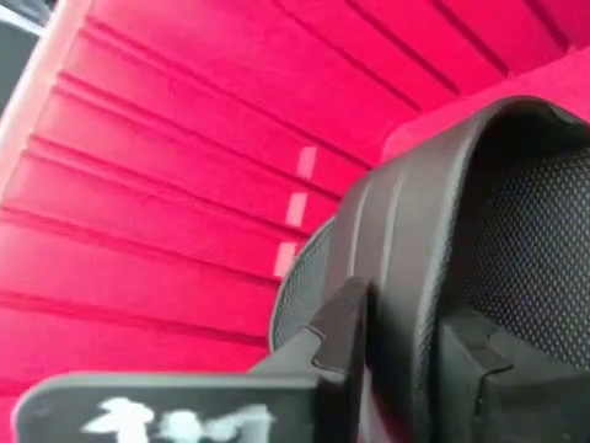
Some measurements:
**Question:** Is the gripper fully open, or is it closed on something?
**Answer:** It appears closed on something.

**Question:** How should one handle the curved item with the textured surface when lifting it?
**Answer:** Hold it securely by its band.

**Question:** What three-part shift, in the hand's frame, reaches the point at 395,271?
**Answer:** Right: 0.1 cm, up: 1.3 cm, back: 1.3 cm.

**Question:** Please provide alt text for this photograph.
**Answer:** A gripper reaches a dark, curved item with a textured surface beside ridged, pinkish-red walls.

